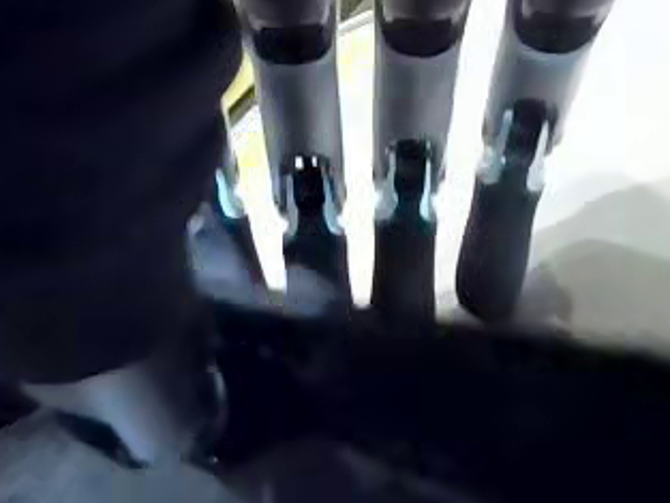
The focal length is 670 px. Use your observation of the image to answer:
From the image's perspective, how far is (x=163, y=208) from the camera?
0.065 meters

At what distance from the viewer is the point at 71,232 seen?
6.3 centimetres

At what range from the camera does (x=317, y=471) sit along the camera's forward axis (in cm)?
9.5

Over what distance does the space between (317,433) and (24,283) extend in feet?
0.158

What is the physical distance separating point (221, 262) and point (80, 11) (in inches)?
2.93

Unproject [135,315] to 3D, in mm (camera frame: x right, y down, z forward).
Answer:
(-23, 7, 76)

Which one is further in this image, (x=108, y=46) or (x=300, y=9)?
(x=300, y=9)

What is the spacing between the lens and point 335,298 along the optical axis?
0.109 m

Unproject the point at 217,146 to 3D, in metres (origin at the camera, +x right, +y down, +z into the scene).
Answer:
(-0.012, -0.010, 0.067)

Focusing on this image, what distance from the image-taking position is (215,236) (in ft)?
0.415

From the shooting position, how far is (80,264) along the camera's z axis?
0.215ft

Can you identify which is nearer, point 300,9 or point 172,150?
point 172,150

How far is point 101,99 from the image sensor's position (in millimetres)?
54

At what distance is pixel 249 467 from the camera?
0.330 ft

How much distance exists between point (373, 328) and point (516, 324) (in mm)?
21

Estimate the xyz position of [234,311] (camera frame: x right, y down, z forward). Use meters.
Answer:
(-0.017, 0.010, 0.111)

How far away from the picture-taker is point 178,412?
0.291 feet

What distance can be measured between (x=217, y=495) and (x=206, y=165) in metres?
0.057
